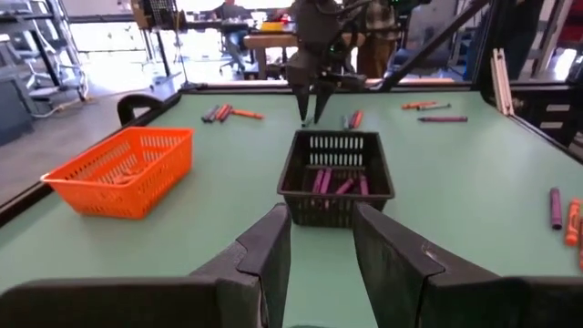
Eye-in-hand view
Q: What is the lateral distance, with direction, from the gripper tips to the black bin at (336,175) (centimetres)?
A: 4.8 centimetres to the right
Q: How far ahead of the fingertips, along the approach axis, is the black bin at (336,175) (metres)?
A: 0.287 metres
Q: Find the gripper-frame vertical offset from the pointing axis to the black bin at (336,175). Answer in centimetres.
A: 9.7 centimetres down
